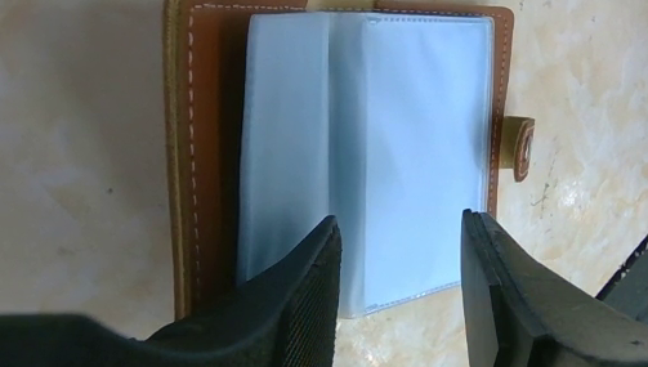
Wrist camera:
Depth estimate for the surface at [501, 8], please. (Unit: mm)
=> 199
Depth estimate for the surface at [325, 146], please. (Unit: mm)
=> 150
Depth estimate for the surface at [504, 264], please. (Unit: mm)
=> 99
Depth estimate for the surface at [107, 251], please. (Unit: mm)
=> 149
